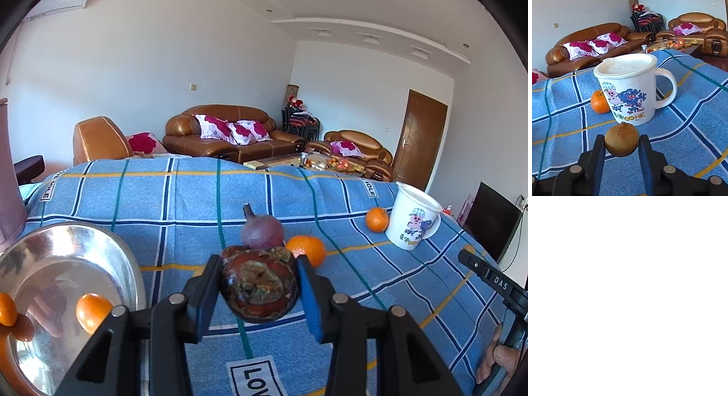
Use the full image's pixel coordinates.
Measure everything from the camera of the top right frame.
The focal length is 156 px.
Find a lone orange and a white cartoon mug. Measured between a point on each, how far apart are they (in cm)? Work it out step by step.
Lone orange: at (599, 102), depth ≈ 28.8 cm
White cartoon mug: at (631, 92), depth ≈ 21.4 cm
Gap across the image ≈ 5.7 cm
Depth gap = 28.8 − 21.4 = 7.4 cm
Distance = √(gap across the image² + depth gap²) = √(5.7² + 7.4²) = 9.3 cm
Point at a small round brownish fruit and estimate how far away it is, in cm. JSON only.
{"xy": [622, 139], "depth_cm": 10.4}
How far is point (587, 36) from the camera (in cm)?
275.0
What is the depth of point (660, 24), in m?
3.589
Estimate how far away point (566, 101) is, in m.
0.333
